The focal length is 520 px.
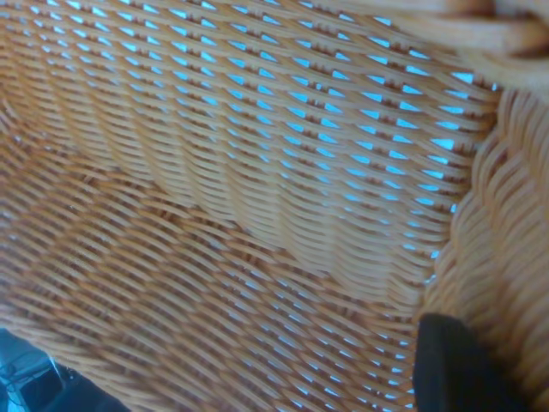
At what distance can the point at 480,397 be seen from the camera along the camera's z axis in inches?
3.46

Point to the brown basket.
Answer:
(240, 171)
